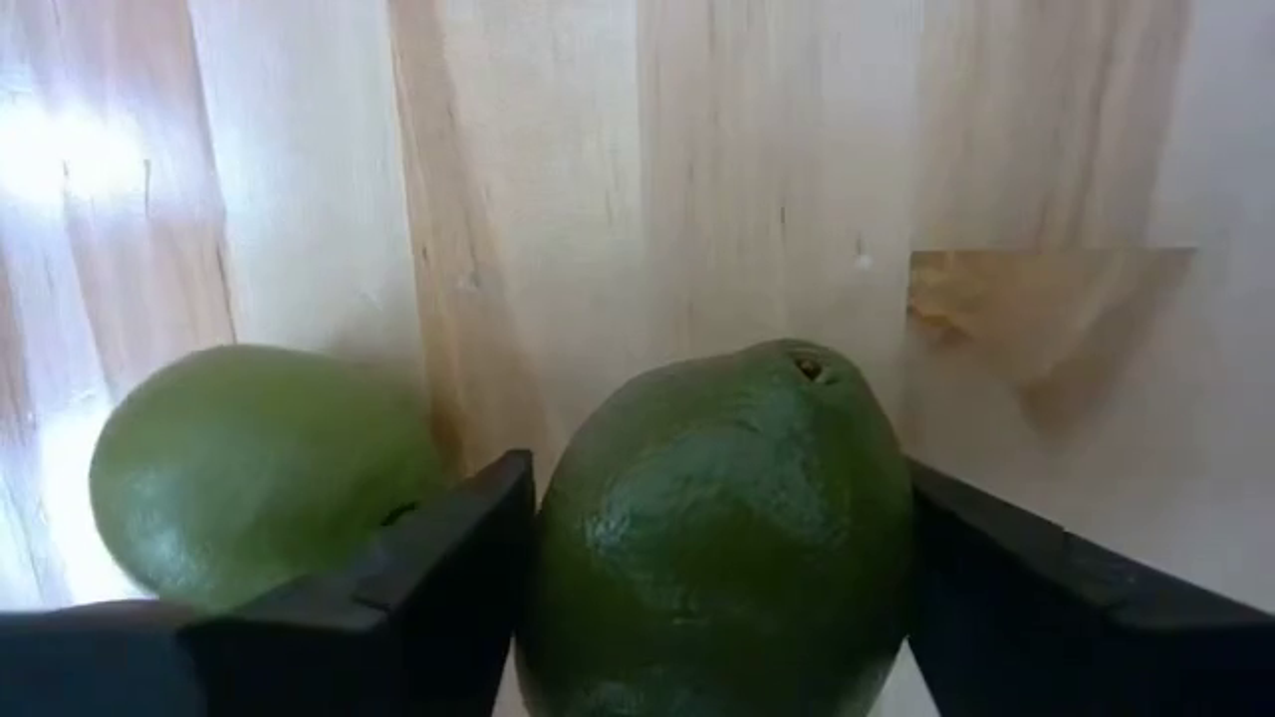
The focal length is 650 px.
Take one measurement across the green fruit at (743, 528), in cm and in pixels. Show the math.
Physical size ≈ 4.9 cm
Edges: (538, 528), (911, 528)
Apparent size = 911 − 538 = 373 px
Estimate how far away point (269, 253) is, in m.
0.13
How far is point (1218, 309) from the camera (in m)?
0.10
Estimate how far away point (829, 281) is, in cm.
10.8
